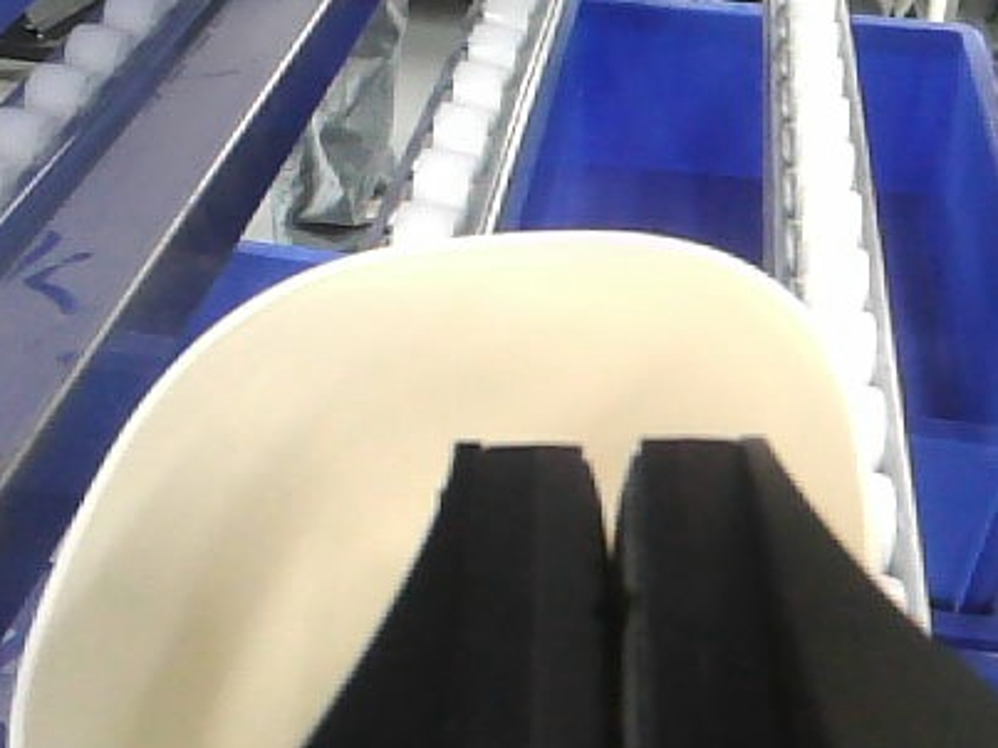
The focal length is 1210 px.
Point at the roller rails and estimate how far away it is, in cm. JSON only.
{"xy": [808, 11], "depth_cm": 57.7}
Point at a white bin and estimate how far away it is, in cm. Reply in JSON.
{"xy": [310, 558], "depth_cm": 22.8}
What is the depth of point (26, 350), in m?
0.348
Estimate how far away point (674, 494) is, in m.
0.099
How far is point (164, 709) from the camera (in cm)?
19.5
